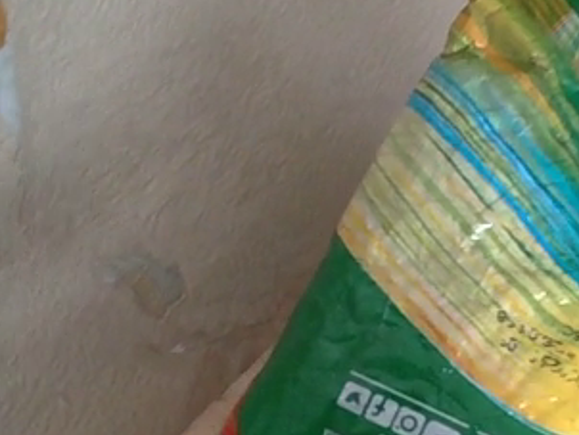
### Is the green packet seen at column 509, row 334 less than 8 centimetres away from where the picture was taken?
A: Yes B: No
B

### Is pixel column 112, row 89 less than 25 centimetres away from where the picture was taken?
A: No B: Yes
B

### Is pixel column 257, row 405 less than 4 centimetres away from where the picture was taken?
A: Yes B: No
B

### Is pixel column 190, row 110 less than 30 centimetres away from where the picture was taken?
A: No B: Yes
B

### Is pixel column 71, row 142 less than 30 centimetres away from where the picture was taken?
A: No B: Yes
B

